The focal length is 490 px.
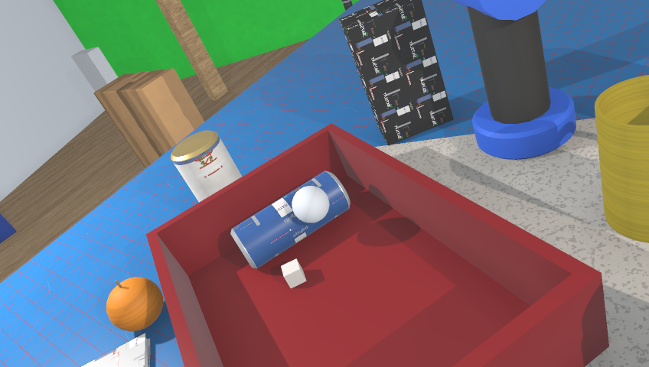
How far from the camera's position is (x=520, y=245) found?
1.147 feet

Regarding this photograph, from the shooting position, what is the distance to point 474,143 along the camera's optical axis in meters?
0.602

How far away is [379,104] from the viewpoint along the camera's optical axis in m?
0.640

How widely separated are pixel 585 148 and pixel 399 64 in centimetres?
23.5

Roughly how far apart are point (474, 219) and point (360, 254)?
0.153 metres

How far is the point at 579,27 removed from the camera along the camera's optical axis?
74.9 cm

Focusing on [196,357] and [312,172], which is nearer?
[196,357]

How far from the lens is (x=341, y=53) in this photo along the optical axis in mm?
1065

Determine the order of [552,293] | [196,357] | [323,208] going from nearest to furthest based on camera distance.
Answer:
[552,293] < [196,357] < [323,208]

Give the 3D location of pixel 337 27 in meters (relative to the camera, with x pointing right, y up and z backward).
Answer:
(0.034, 0.397, -1.243)

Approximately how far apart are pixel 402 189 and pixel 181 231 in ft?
0.864

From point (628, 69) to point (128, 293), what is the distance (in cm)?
65.1

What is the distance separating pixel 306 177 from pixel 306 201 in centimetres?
11.9

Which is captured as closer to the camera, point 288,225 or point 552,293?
point 552,293

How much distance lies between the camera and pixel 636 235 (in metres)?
0.401

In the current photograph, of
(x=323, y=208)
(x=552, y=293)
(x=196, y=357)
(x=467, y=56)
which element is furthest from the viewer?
(x=467, y=56)

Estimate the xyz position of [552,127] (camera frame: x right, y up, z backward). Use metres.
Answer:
(0.241, 0.059, -0.516)

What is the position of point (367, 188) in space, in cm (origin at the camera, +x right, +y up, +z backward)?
(5.3, -0.6, -59.8)

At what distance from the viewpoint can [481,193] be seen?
0.522m

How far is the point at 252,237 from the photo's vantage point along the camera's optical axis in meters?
0.529

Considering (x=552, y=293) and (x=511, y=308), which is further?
(x=511, y=308)

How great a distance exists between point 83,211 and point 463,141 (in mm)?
2565

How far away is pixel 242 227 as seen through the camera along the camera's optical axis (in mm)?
537
